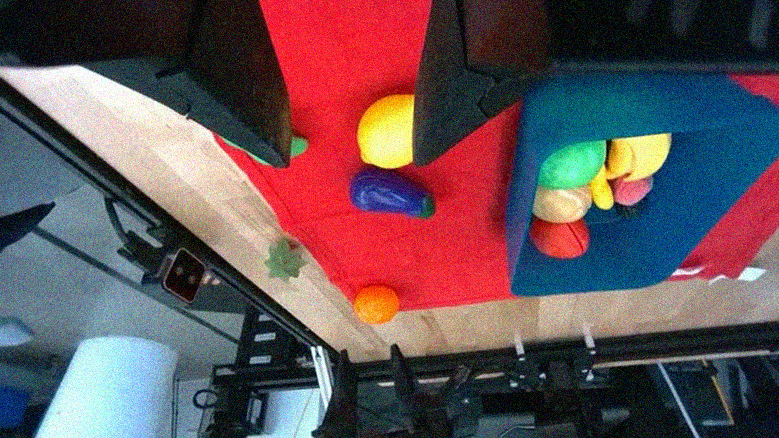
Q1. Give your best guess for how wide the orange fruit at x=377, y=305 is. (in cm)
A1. 5.4 cm

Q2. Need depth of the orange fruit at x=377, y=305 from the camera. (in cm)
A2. 45.2 cm

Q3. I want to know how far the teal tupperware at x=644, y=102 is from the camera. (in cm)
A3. 20.9 cm

